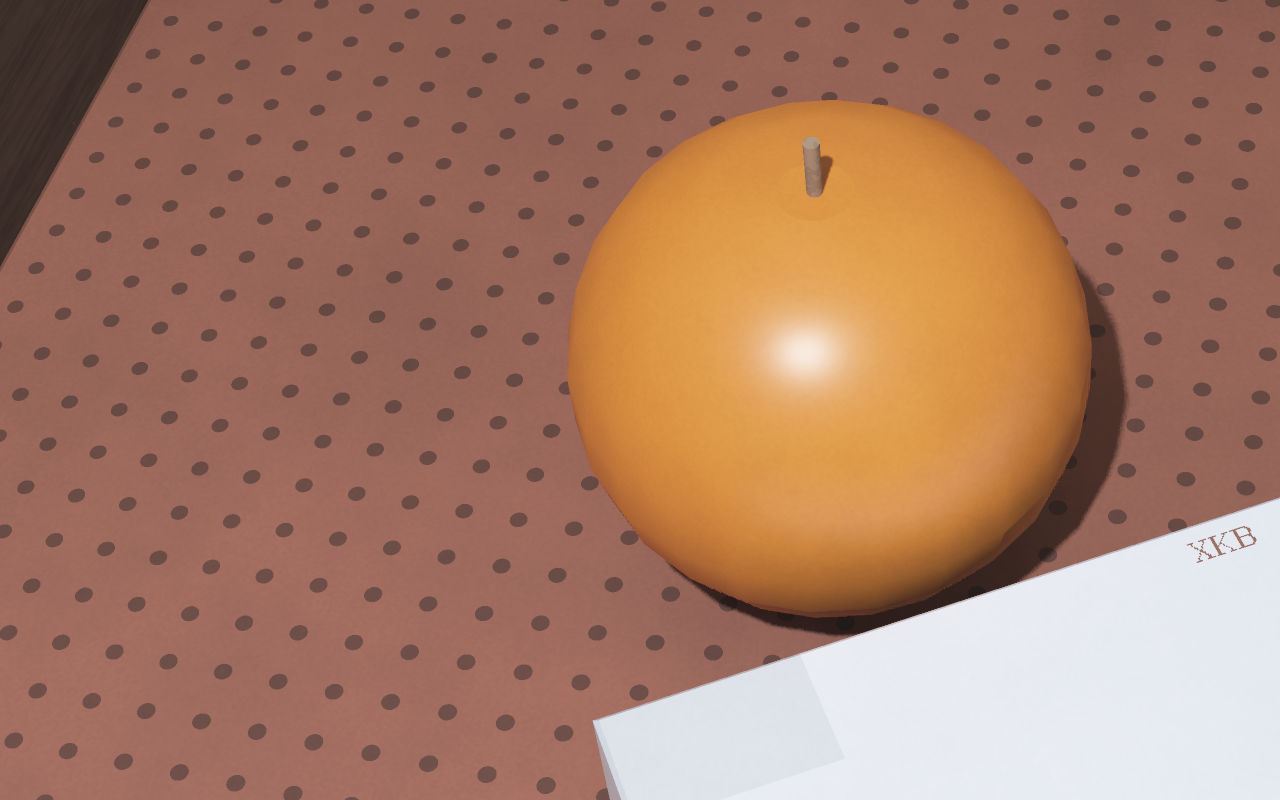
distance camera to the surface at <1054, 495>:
44.8 centimetres
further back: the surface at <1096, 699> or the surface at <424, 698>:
the surface at <424, 698>
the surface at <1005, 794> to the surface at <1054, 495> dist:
9.0 centimetres
